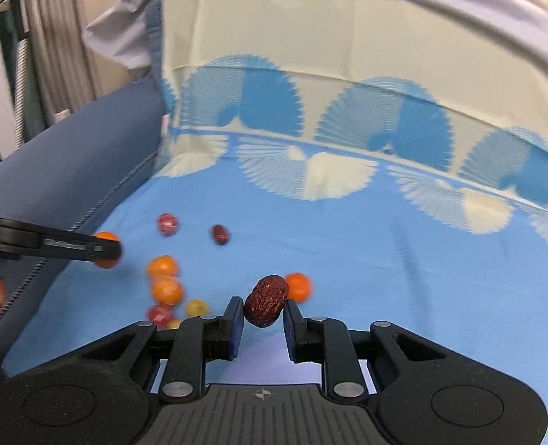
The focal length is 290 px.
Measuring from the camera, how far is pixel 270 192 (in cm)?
49.1

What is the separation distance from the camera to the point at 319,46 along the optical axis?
0.457 metres

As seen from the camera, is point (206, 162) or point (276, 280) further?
point (206, 162)

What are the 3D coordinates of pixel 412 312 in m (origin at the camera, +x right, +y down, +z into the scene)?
(0.167, 0.105, 0.305)

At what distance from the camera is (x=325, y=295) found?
13.26 inches

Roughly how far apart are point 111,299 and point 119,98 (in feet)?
1.364

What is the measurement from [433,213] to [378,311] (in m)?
0.228

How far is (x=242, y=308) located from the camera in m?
0.129

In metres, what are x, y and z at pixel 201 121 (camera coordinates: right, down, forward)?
(-0.151, -0.215, 0.574)

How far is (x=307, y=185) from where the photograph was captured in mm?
498

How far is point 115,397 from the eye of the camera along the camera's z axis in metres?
0.047

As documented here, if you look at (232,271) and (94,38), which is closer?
(232,271)

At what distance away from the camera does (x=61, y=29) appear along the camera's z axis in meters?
0.577

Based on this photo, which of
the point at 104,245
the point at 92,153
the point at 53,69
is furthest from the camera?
the point at 53,69

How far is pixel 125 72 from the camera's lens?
63.8 cm

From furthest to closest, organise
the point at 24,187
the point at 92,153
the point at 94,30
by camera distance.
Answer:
the point at 94,30 > the point at 92,153 > the point at 24,187

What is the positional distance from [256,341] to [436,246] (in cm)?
29.2

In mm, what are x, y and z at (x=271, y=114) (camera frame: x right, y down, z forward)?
(-4, -214, 546)

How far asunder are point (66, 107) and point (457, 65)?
3.545 ft

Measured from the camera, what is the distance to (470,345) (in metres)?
0.260

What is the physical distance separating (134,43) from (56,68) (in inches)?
14.45

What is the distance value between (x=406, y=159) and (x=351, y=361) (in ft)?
1.754

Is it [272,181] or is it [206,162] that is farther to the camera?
[206,162]
